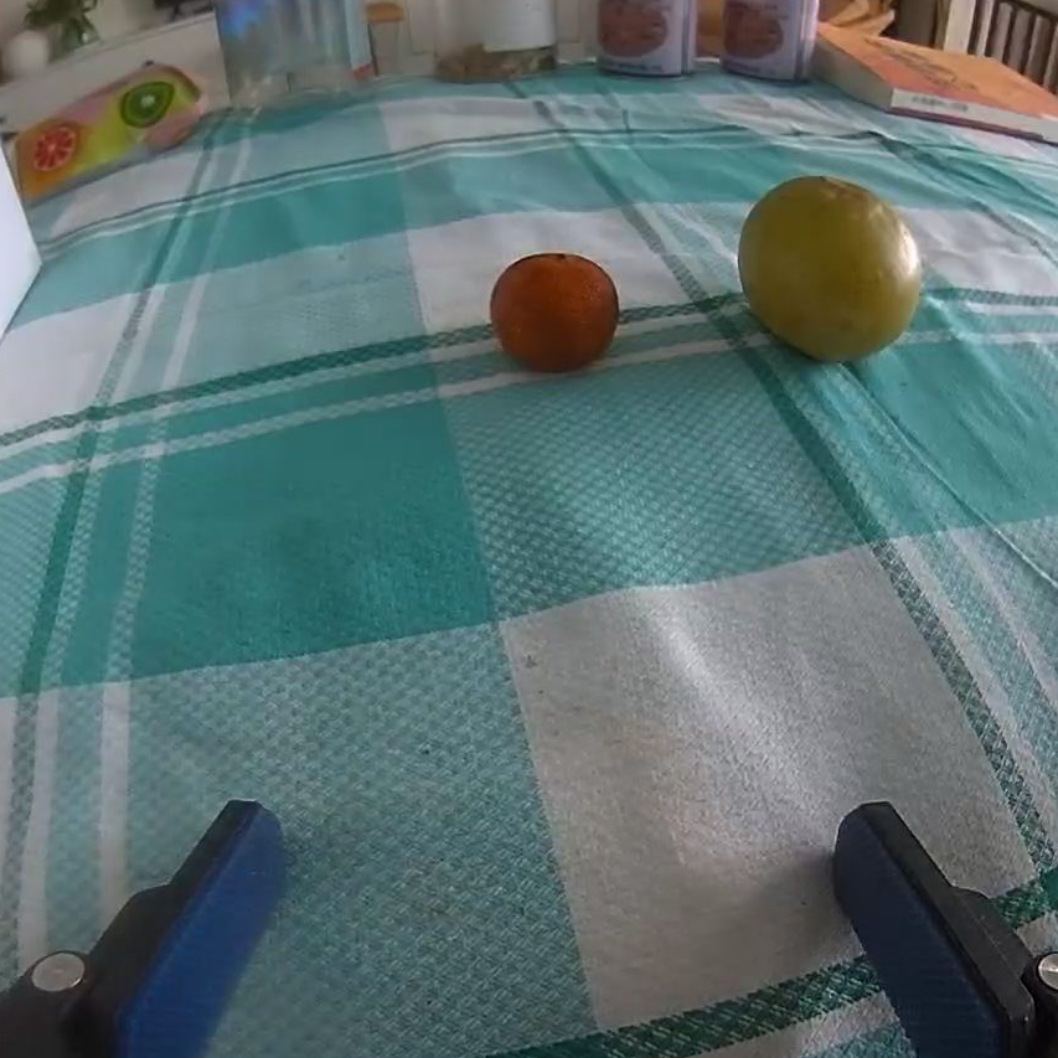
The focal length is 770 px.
If this photo were flipped horizontally, left to right, would the book be on the left or right side of the small orange fruit near (555, 311)?
Answer: Left
First claim: the bigger yellow-green fruit near (829, 268) is closer to the camera than the book. Second claim: the book is closer to the camera than the bigger yellow-green fruit near (829, 268). Which should be accepted, the second claim or the first claim?
Answer: The first claim
The arm must reach the book, starting from the small orange fruit near (555, 311); which direction across the image is that, right or left?
Answer: Right
Treated as a south-up map, would the book lie to the north of the small orange fruit near (555, 311)?
Answer: No
Should the camera swing right or left to bring the bigger yellow-green fruit near (829, 268) toward the centre of the view?
Answer: Right
